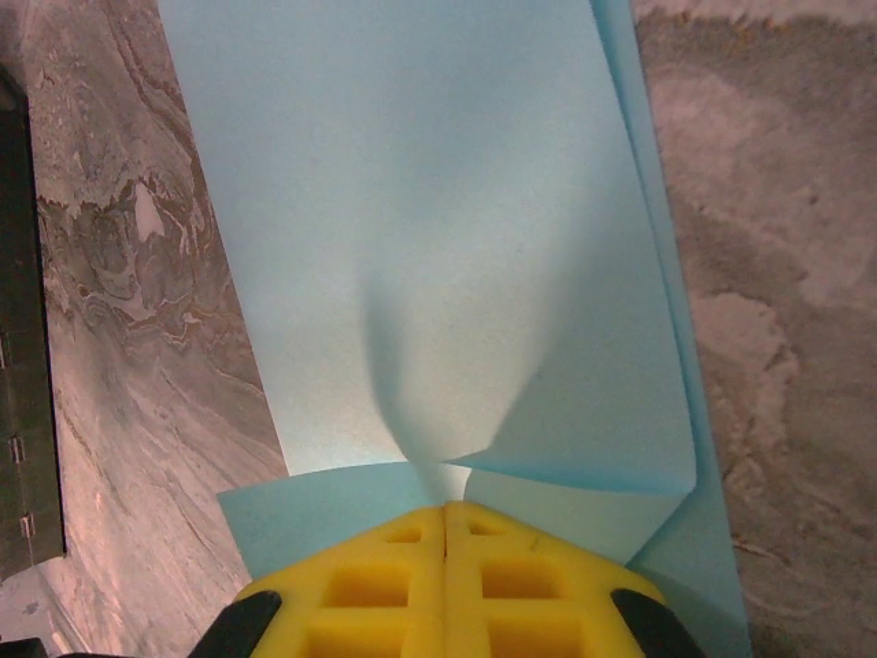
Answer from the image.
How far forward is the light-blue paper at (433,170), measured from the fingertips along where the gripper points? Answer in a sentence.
Along where the gripper points, the separation between its tips and the light-blue paper at (433,170) is 0.8 inches.
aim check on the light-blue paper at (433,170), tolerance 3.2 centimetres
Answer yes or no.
No
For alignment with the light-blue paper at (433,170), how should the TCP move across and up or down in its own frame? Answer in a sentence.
In the gripper's frame, pointing the fingers straight at the light-blue paper at (433,170) calls for a shift of 0.1 inches left and 2.3 inches up.
